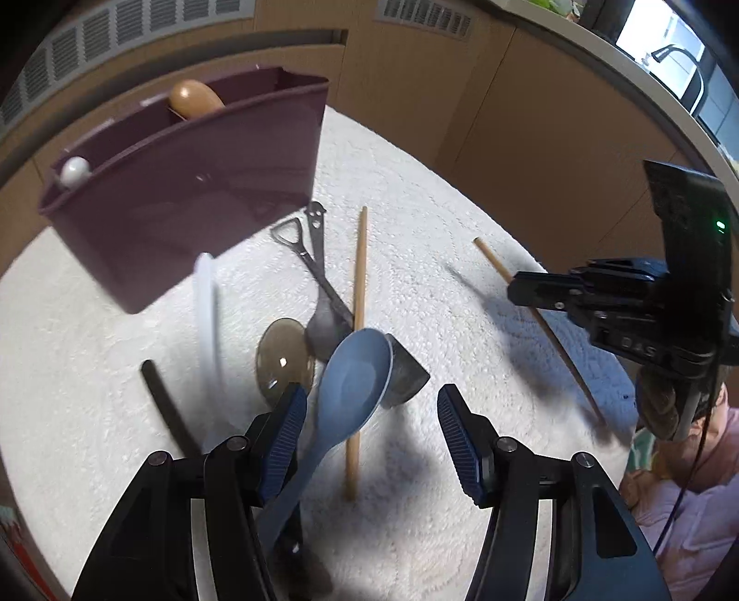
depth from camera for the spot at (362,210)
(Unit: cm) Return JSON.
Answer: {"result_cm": 22.8}
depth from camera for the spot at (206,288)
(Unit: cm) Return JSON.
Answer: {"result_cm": 16.7}
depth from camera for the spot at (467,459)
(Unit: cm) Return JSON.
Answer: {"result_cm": 7.3}
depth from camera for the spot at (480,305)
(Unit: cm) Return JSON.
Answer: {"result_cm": 20.5}
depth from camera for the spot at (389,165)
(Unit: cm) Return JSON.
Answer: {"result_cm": 27.2}
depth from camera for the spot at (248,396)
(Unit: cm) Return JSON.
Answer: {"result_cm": 14.2}
